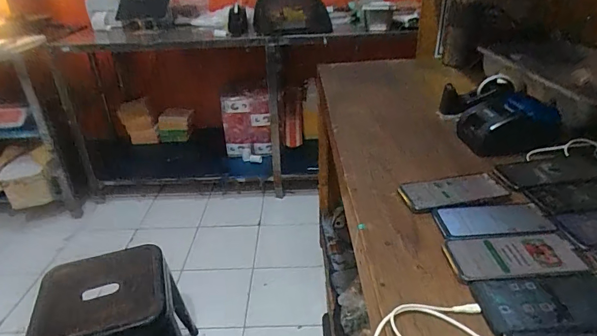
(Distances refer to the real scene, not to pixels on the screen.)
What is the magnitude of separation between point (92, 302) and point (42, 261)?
0.855m

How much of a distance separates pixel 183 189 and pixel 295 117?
25.87 inches

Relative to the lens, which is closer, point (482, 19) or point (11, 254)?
point (482, 19)

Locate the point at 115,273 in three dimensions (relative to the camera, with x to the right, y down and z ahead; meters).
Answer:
(-0.458, 0.265, 0.994)

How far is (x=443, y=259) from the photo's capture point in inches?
20.89

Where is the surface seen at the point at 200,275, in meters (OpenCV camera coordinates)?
(-0.388, 0.424, 1.566)

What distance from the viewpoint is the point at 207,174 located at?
6.669 ft

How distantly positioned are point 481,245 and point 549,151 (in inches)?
12.80

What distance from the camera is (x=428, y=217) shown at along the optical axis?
24.21 inches

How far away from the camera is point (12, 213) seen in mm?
1671

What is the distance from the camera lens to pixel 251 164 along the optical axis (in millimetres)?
2032

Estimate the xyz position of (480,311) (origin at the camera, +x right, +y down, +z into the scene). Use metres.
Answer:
(0.207, 0.164, 0.451)

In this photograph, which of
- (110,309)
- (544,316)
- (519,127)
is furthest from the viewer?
(110,309)

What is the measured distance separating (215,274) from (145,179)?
25.97 inches

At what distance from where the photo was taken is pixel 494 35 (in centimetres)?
105.6

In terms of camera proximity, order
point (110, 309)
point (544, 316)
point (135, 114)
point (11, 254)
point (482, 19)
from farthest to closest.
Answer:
1. point (135, 114)
2. point (11, 254)
3. point (482, 19)
4. point (110, 309)
5. point (544, 316)

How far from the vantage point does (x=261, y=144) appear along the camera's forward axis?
2021mm

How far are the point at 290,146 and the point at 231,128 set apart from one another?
0.329 meters

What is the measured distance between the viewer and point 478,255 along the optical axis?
0.527m

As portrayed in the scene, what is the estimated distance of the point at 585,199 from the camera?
0.612m

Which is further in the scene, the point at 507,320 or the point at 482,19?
the point at 482,19

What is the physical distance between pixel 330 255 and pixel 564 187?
0.917 m

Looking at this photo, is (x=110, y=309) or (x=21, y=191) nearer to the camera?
(x=110, y=309)
